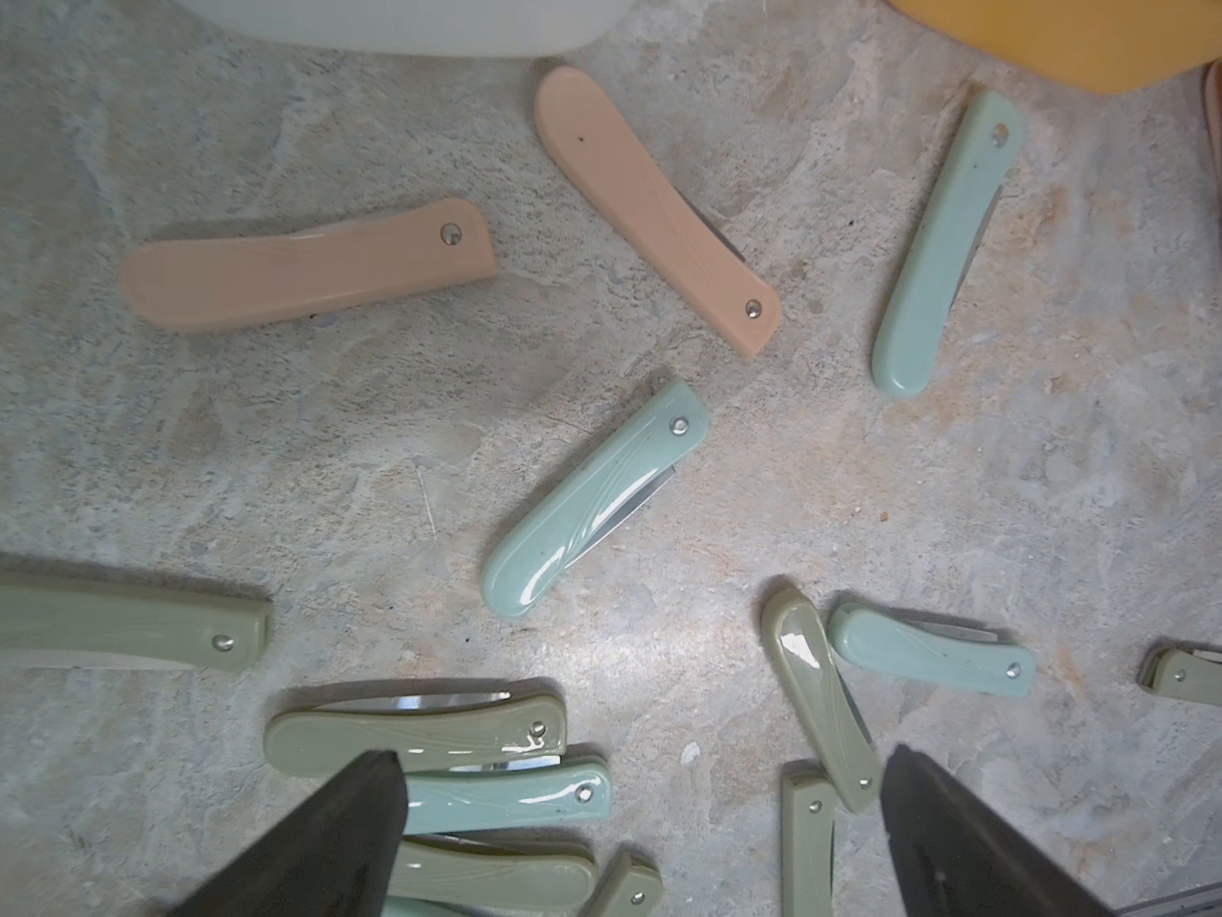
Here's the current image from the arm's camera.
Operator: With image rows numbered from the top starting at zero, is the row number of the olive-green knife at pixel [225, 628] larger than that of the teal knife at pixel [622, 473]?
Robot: Yes
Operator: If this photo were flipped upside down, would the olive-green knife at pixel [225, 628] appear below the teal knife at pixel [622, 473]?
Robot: No
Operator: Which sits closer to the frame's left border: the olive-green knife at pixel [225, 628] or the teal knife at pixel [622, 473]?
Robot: The olive-green knife
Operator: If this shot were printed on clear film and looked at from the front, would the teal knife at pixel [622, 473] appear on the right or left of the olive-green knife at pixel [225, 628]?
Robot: Right
